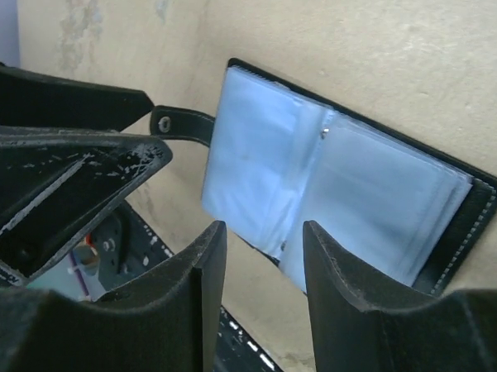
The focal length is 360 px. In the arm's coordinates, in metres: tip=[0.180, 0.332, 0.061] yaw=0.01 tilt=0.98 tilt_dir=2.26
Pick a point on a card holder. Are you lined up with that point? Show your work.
Card holder: pixel (308, 164)
Spot straight below the gripper: (322, 209)
Gap right in the image ≈ -0.010 m
Gap up in the image ≈ 0.022 m
Image right, in the arm's axes = (cos(yaw), sin(yaw)) = (cos(0.01), sin(0.01)) = (1.000, 0.010)
Image up, in the arm's axes = (-sin(yaw), cos(yaw)) = (-0.010, 1.000)
Move = gap right × image right + gap up × image up = -0.010 × (1.000, 0.010) + 0.022 × (-0.010, 1.000) = (-0.010, 0.022) m
New position = tip + move = (0.180, 0.332) + (-0.010, 0.022) = (0.170, 0.354) m
Length of the move = √((-0.010)² + 0.022²) = 0.024 m
Lined up (within 0.02 m)? 0.024 ≥ 0.02, so no
